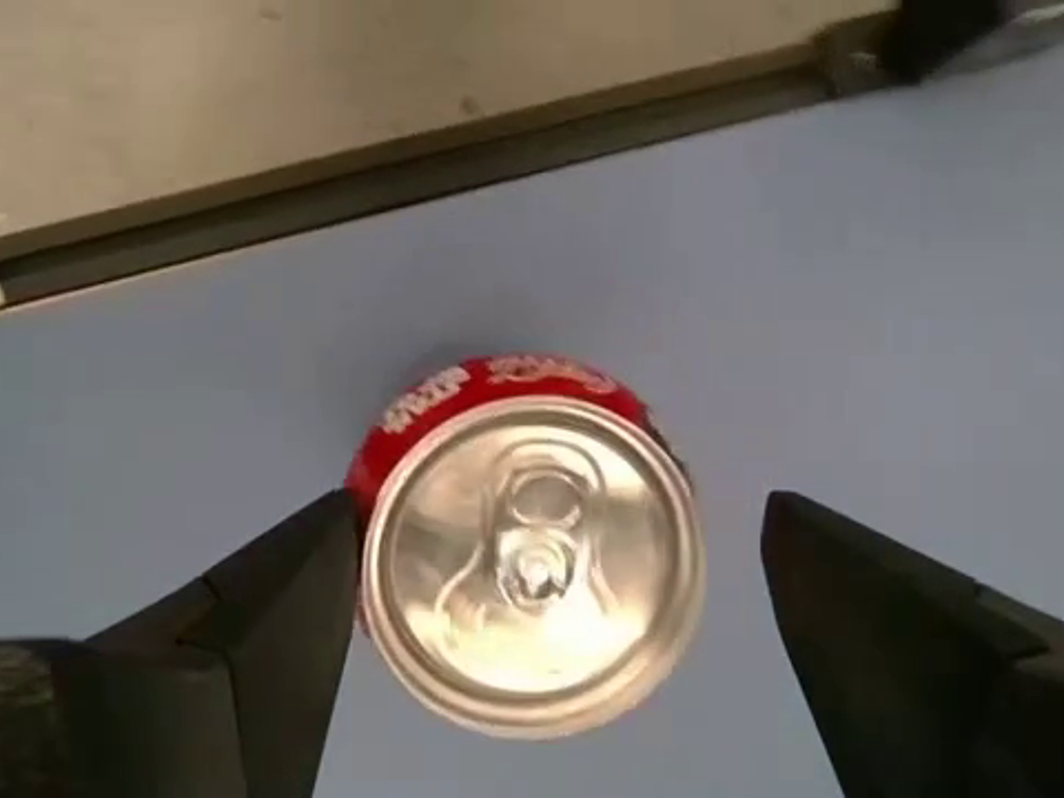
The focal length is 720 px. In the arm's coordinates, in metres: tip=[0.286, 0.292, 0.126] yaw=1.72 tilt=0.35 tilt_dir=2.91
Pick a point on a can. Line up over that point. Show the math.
Can: at (522, 486)
Going straight down, the gripper lands at: (573, 524)
Error right in the image: about -0.009 m
Error up in the image: about 0.006 m
Image right, in the arm's axes = (cos(yaw), sin(yaw)) = (cos(1.72), sin(1.72)) = (-0.149, 0.989)
Image up, in the arm's axes = (-sin(yaw), cos(yaw)) = (-0.989, -0.149)
Move = error right * image right + error up * image up = -0.009 * (-0.149, 0.989) + 0.006 * (-0.989, -0.149) = (-0.005, -0.010) m
Target = tip + move = (0.286, 0.292) + (-0.005, -0.010) = (0.281, 0.282) m
Distance to move = sqrt((-0.005)^2 + (-0.010)^2) = 0.011 m
Lined up before moving (within 0.02 m)? 0.011 < 0.02, so yes
